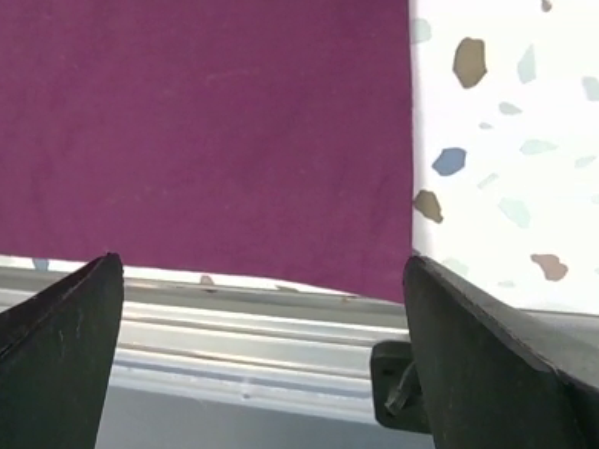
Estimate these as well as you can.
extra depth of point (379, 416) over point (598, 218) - 112 millimeters.
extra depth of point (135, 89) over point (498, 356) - 174 millimeters.
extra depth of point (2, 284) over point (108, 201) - 80 millimeters.
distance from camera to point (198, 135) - 274 millimeters.
